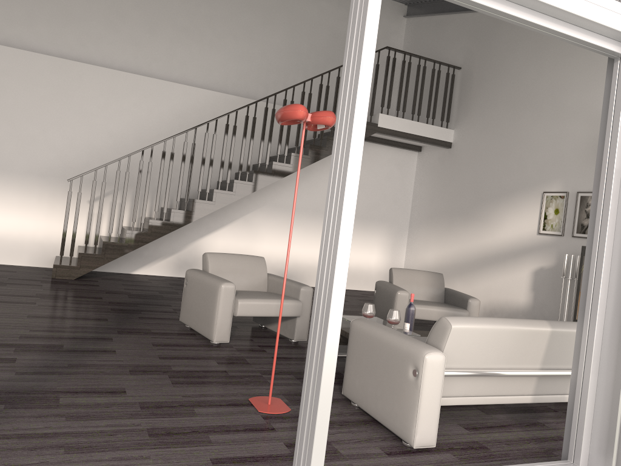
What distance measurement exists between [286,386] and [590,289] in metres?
1.98

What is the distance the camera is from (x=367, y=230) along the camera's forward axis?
9.81 meters

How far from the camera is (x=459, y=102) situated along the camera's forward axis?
9.23m

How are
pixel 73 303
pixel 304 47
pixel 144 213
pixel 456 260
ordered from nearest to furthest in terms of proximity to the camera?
pixel 73 303 → pixel 144 213 → pixel 456 260 → pixel 304 47

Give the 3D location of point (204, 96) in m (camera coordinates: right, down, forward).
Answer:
(-1.69, -1.84, 8.52)

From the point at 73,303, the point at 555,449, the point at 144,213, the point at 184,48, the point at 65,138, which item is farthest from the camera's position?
the point at 184,48

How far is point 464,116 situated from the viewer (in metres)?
9.06

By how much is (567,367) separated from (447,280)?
569cm

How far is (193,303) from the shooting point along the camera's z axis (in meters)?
4.86

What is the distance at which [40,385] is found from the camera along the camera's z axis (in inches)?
122

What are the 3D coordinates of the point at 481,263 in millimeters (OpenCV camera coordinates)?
(2626, 791, 8268)

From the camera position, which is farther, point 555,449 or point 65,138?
point 65,138

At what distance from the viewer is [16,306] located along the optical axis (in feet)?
16.5

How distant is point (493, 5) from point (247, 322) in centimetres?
411

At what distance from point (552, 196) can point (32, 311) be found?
629 centimetres

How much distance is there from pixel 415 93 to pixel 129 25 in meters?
4.91

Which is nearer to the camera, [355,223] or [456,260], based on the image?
[456,260]

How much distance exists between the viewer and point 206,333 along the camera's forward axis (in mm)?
4565

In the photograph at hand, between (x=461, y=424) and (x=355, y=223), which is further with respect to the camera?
(x=355, y=223)

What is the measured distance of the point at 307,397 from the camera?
6.89 ft

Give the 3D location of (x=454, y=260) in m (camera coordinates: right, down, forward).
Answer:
(2.37, 0.79, 8.84)

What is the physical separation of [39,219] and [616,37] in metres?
7.40

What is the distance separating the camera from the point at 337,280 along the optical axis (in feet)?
6.65
